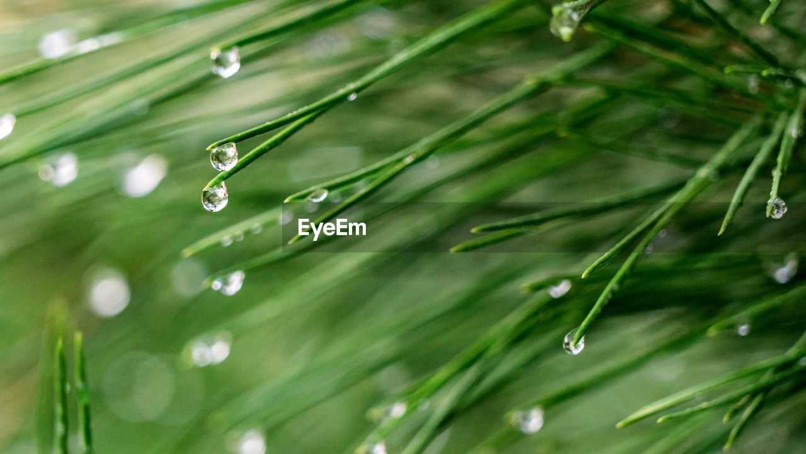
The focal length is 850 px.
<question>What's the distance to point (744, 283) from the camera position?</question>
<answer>5.1 inches</answer>
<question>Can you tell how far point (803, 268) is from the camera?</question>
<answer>4.8 inches</answer>
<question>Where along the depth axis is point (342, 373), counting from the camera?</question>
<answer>5.2 inches</answer>
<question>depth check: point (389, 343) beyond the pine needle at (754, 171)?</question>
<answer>Yes</answer>
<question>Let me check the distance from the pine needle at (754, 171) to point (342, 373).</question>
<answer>2.6 inches</answer>
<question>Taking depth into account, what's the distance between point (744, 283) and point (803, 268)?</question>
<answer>0.4 inches</answer>
